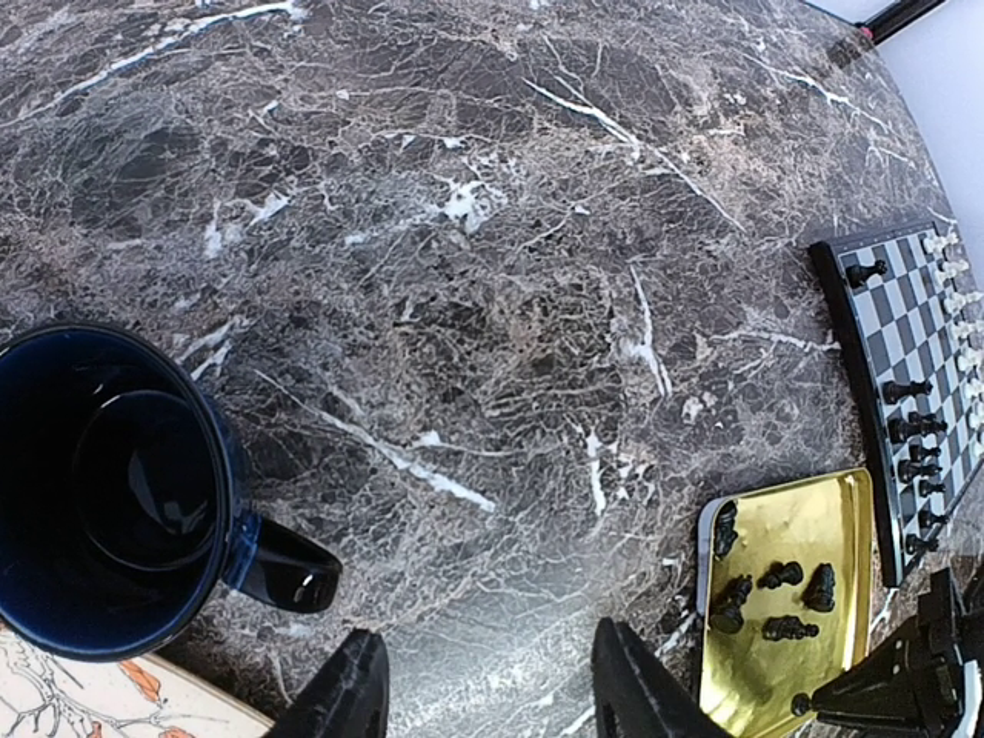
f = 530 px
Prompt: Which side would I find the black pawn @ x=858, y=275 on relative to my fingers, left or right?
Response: right

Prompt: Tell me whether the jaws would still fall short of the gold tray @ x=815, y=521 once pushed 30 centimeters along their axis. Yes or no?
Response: no

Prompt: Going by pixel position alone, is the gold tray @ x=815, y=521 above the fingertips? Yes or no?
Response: yes

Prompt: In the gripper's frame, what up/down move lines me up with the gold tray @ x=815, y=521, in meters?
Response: down by 0.124 meters

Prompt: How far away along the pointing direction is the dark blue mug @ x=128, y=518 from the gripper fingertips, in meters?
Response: about 0.071 meters

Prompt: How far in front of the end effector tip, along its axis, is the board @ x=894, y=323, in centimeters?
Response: about 26.4 centimeters

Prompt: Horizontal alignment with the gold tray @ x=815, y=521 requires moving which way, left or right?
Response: right

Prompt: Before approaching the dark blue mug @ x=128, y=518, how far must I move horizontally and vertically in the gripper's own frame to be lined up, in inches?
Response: left by 5.6 inches, down by 1.5 inches

